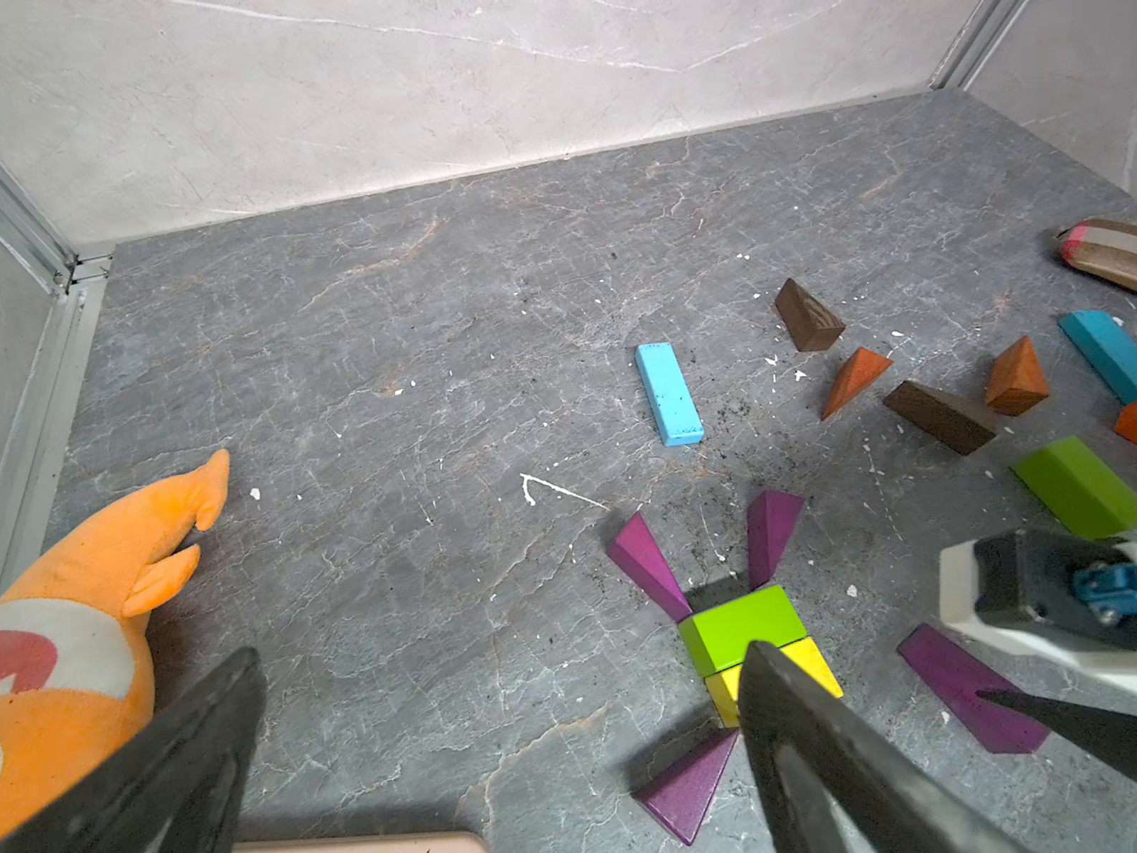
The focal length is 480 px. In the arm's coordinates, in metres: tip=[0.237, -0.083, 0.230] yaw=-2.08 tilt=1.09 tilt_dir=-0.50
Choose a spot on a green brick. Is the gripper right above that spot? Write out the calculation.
Green brick: pixel (718, 632)
Going straight down, the gripper lands at: (508, 736)
Offset right in the image ≈ 0.122 m
Offset up in the image ≈ 0.045 m
Image right, in the arm's axes = (cos(yaw), sin(yaw)) = (cos(-2.08), sin(-2.08)) = (-0.487, -0.873)
Image up, in the arm's axes = (-sin(yaw), cos(yaw)) = (0.873, -0.487)
Move = offset right * image right + offset up * image up = 0.122 * (-0.487, -0.873) + 0.045 * (0.873, -0.487) = (-0.020, -0.128) m
New position = tip + move = (0.237, -0.083) + (-0.020, -0.128) = (0.217, -0.211) m
Distance to move = sqrt((-0.020)^2 + (-0.128)^2) = 0.130 m
Lined up (within 0.02 m)? 0.130 >= 0.02, so no
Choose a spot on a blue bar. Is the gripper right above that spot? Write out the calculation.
Blue bar: pixel (666, 389)
Going straight down, the gripper lands at: (508, 736)
Offset right in the image ≈ 0.129 m
Offset up in the image ≈ 0.218 m
Image right, in the arm's axes = (cos(yaw), sin(yaw)) = (cos(-2.08), sin(-2.08)) = (-0.487, -0.873)
Image up, in the arm's axes = (-sin(yaw), cos(yaw)) = (0.873, -0.487)
Move = offset right * image right + offset up * image up = 0.129 * (-0.487, -0.873) + 0.218 * (0.873, -0.487) = (0.127, -0.219) m
New position = tip + move = (0.237, -0.083) + (0.127, -0.219) = (0.364, -0.302) m
Distance to move = sqrt(0.127^2 + (-0.219)^2) = 0.253 m
Lined up (within 0.02 m)? 0.253 >= 0.02, so no
